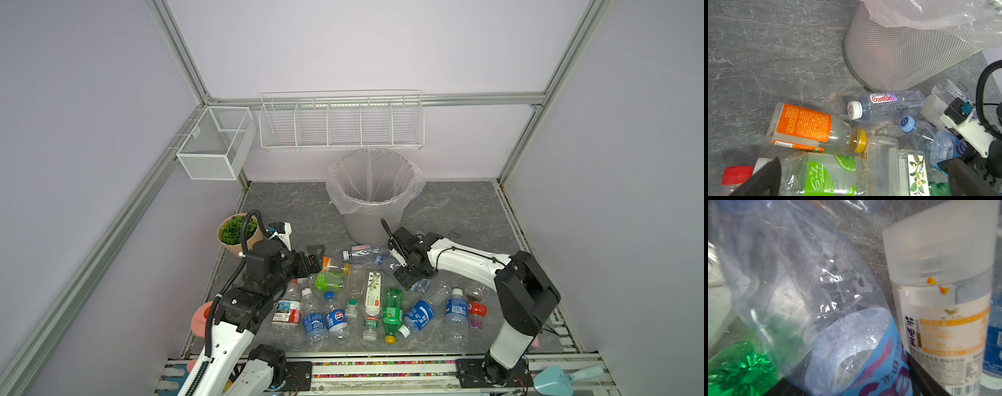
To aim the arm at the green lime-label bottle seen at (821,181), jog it 5.1cm left and 14.0cm down.
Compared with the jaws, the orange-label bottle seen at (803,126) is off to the left.
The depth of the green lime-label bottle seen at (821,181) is 23.4cm.
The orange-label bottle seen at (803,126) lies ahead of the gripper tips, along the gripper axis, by 13.2cm.
